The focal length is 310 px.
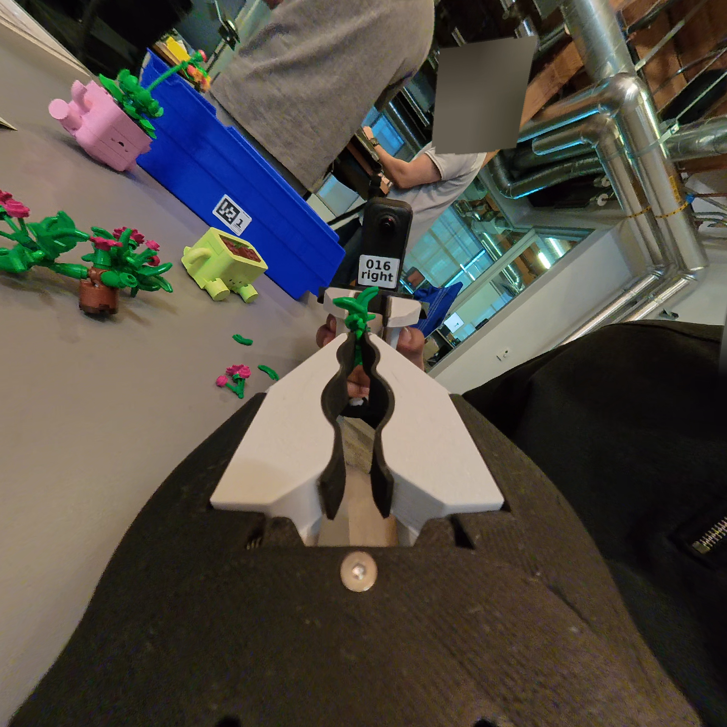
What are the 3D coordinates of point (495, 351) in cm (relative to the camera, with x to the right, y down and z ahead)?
(135.3, -12.3, 313.5)

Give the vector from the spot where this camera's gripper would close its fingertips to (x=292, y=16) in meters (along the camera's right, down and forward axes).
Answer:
(-0.157, -0.758, 0.526)

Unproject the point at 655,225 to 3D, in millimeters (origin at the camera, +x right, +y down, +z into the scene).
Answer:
(2309, -1094, 2411)

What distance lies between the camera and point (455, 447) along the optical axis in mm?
77

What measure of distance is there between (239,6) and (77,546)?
21.355ft

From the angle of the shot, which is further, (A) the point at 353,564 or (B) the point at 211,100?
(B) the point at 211,100

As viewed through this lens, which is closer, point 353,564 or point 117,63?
point 353,564

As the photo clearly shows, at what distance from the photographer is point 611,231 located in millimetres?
2697

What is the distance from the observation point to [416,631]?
44 millimetres

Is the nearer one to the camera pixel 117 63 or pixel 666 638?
pixel 666 638

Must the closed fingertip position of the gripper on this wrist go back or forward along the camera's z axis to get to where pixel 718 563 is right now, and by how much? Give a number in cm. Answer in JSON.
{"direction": "forward", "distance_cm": 2.6}

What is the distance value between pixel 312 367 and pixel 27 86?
17.34 inches

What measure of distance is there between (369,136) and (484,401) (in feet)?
5.496

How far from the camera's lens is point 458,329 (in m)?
4.921

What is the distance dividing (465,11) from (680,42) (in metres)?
2.046

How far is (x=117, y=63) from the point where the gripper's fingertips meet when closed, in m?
2.544

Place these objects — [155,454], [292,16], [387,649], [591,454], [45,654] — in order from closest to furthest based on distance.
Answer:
1. [387,649]
2. [45,654]
3. [155,454]
4. [591,454]
5. [292,16]

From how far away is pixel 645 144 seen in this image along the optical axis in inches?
77.63

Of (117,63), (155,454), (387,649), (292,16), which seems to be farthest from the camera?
(117,63)

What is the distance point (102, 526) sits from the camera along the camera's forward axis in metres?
0.104

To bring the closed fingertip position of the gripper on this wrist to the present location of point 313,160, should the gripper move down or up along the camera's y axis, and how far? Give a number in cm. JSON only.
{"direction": "up", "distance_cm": 58.3}

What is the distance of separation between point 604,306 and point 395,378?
350.9 centimetres

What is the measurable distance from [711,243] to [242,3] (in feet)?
20.013

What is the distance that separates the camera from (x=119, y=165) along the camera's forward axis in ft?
0.979

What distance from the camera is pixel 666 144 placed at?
2.046 meters

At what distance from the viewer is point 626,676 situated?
0.040 meters

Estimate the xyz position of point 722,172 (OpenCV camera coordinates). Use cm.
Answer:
(275.2, -146.3, 234.0)
